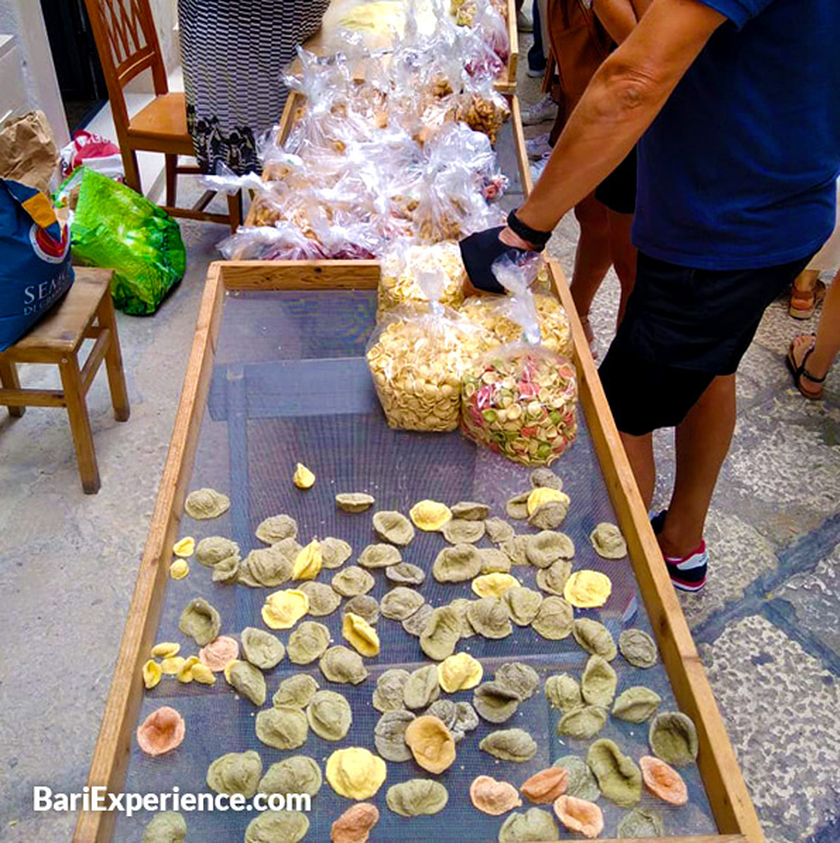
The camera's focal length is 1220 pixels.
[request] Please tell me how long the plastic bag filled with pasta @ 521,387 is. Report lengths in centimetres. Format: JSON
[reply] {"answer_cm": 31}
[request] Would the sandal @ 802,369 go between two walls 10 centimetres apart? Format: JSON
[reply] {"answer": true}
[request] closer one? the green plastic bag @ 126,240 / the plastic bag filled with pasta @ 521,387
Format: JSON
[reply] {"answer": "plastic bag filled with pasta"}
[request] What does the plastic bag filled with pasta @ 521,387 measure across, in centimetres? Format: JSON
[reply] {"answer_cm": 17}
